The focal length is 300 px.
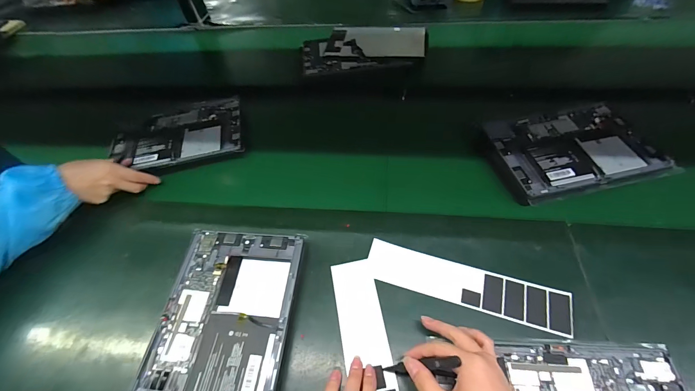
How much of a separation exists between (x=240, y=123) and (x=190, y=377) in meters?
0.44

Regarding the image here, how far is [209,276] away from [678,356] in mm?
587

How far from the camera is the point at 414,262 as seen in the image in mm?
436

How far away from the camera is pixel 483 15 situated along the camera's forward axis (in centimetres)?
93.9

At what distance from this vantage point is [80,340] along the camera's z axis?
0.41 metres

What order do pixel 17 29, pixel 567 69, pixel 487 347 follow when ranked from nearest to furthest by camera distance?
1. pixel 487 347
2. pixel 567 69
3. pixel 17 29

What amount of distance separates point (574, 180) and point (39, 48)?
1.59 metres

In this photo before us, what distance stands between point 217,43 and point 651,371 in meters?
1.22

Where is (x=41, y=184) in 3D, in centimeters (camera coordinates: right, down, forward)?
(-45.8, -1.6, 45.2)

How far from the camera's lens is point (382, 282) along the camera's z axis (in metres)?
0.43

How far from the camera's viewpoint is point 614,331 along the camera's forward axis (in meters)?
0.37

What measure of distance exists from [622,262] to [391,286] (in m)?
0.32

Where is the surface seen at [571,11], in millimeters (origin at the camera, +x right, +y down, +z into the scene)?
(670, -549, 902)

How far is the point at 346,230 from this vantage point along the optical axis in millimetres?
469

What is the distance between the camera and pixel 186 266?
43.2 centimetres

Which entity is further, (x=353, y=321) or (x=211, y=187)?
(x=211, y=187)

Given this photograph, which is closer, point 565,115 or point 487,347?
point 487,347

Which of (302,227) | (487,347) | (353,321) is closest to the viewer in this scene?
(487,347)

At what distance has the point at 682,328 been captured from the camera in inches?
14.40

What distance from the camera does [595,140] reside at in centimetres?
52.0

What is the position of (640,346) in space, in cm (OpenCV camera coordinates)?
(33.5, 17.2, 34.5)

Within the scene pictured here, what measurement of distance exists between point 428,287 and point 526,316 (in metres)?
0.13

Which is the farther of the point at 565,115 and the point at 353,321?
the point at 565,115
